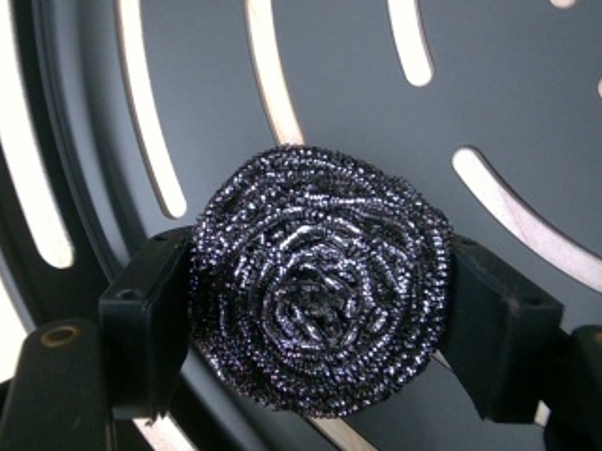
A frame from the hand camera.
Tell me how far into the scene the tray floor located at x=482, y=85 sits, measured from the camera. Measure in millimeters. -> 116 mm
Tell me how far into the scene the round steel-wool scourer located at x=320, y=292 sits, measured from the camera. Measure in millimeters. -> 67 mm
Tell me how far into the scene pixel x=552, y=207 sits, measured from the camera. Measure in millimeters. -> 117 mm
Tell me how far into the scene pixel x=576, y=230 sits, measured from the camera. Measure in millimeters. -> 117 mm
